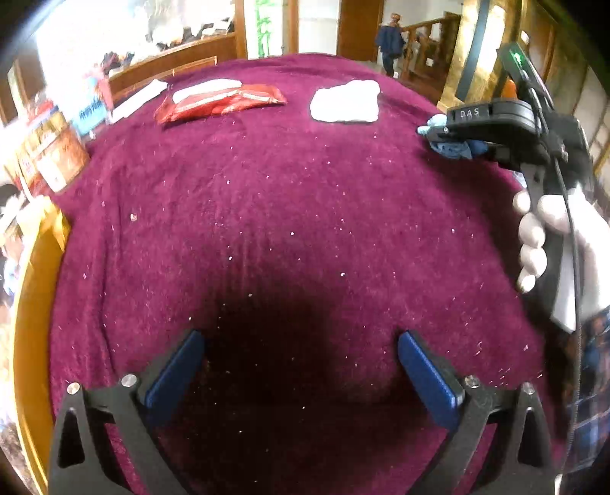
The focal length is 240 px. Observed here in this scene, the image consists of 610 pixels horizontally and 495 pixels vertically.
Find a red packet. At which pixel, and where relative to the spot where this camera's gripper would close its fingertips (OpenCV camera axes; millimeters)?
(221, 101), offset (-105, -248, 113)

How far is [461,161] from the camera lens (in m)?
0.213

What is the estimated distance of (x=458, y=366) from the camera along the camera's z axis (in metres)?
0.105

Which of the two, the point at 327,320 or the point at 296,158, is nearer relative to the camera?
the point at 327,320

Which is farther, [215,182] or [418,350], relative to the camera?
[215,182]

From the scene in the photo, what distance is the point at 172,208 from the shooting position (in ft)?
0.539

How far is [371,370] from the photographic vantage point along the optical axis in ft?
0.355

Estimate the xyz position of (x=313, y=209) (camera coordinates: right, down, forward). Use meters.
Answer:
(0.008, -0.038, 0.163)

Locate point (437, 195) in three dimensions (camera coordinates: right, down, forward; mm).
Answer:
(121, -60, 177)

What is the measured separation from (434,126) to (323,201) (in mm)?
168

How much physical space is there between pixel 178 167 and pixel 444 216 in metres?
0.245

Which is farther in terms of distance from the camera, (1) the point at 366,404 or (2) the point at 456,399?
(1) the point at 366,404

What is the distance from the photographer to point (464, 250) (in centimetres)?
14.7

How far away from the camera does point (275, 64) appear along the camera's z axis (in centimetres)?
40.3

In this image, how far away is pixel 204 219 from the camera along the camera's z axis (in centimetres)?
15.8

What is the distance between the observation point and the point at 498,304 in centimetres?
12.4

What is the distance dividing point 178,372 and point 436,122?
0.307 meters

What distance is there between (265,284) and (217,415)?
0.078 metres
